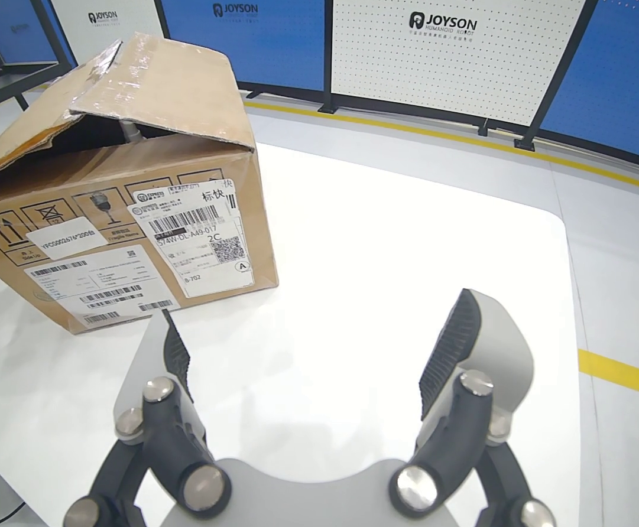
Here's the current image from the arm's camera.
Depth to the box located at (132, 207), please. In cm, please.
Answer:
22.4 cm.
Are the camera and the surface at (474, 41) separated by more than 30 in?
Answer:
Yes.
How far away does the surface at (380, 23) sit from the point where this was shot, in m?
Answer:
1.934 m.
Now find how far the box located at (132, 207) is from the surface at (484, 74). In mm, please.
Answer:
2459 mm.
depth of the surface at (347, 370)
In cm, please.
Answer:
27.8 cm.
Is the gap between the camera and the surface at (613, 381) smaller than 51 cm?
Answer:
No.
